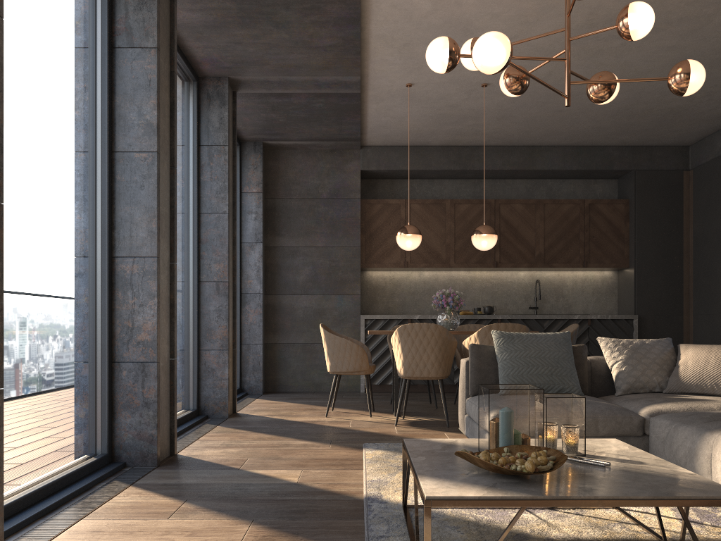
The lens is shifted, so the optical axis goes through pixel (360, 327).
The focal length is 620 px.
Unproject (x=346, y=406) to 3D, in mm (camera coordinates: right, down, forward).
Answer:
(-146, 800, 6280)

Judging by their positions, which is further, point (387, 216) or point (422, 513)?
point (387, 216)

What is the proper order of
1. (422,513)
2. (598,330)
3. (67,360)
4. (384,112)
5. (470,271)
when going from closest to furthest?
1. (422,513)
2. (67,360)
3. (384,112)
4. (598,330)
5. (470,271)

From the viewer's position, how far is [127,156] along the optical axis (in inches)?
140

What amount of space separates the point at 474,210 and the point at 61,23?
5627 mm

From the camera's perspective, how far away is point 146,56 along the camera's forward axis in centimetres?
356

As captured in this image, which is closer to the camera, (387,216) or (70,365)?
(70,365)

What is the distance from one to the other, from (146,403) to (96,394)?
0.27 metres

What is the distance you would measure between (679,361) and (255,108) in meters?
4.55

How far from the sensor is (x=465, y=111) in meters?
6.50

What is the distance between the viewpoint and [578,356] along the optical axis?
13.5ft

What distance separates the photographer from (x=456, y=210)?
25.8 ft

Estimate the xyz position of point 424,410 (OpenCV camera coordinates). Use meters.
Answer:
(0.62, 0.80, 6.01)

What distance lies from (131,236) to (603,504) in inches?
113

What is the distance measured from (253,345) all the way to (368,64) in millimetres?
3474

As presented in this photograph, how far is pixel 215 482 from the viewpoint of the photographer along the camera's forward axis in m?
3.20

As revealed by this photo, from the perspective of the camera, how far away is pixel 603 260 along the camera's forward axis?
7.86m

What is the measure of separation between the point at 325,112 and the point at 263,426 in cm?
333

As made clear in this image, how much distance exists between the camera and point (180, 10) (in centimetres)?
433

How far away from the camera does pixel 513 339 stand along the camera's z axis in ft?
13.3

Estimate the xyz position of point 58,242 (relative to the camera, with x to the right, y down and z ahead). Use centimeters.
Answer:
(-146, -41, 301)

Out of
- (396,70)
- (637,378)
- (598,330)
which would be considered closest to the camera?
(637,378)
